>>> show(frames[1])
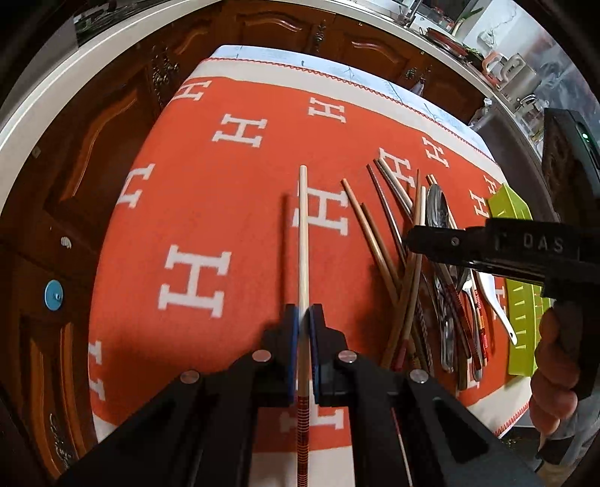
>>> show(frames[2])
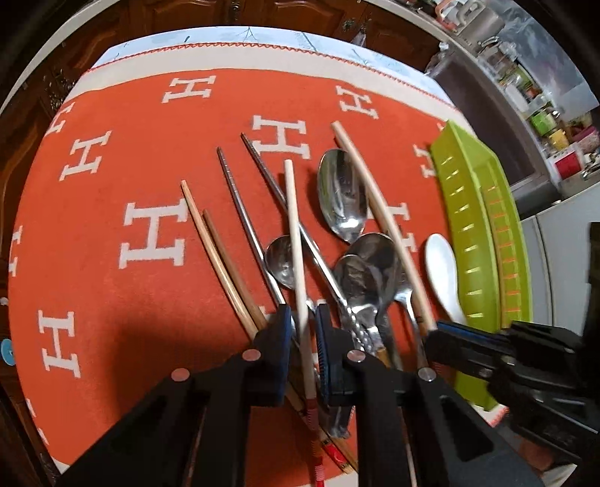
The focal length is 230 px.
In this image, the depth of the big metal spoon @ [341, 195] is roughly 15 cm.
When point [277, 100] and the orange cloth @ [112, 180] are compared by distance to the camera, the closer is the orange cloth @ [112, 180].
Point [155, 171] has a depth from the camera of 13 cm.
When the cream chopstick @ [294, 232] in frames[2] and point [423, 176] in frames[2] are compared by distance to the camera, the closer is the cream chopstick @ [294, 232] in frames[2].
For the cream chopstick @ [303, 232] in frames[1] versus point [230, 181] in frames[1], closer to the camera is the cream chopstick @ [303, 232] in frames[1].
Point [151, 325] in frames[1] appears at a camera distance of 13 cm.
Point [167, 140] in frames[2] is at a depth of 14 cm.
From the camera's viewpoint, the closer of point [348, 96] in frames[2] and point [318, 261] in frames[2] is point [318, 261] in frames[2].
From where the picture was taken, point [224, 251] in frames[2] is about 13 cm away.
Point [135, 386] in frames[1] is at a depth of 11 cm.
